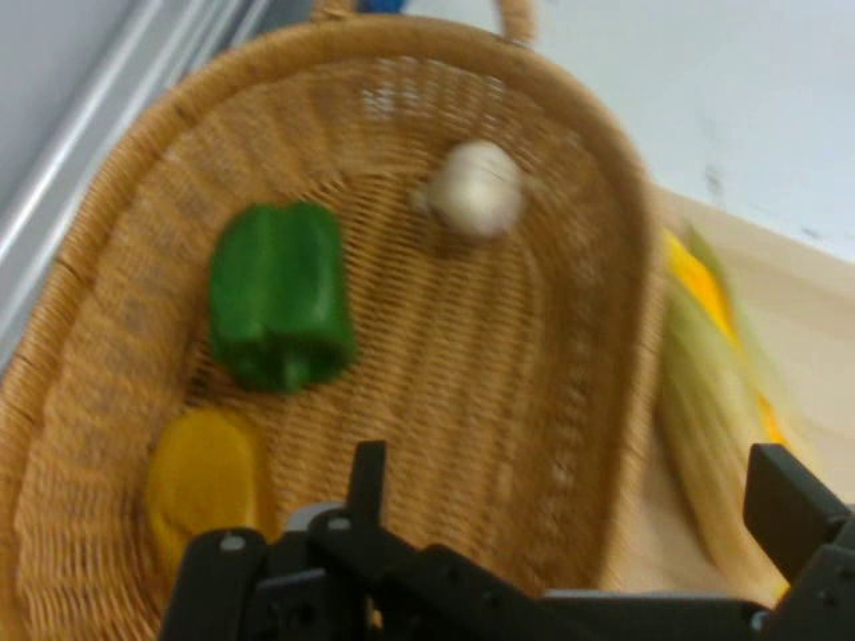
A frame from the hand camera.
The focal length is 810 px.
Estimate the distance from the camera to the garlic bulb. Give it in cm. Return JSON.
Answer: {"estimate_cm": 39.2}
I'm about to grab the green pepper. How wide is it? Give it in cm. Return JSON.
Answer: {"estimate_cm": 5.8}
What size is the green pepper along its longest edge? Give it in cm. Return JSON.
Answer: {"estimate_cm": 8.5}
Can you estimate how wide the garlic bulb actually is? Give it in cm. Return JSON.
Answer: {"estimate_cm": 4.5}
Please determine how far apart the green pepper @ (283, 337) and the garlic bulb @ (476, 190) are. Give it in cm. Return JSON.
Answer: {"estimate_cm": 12.0}
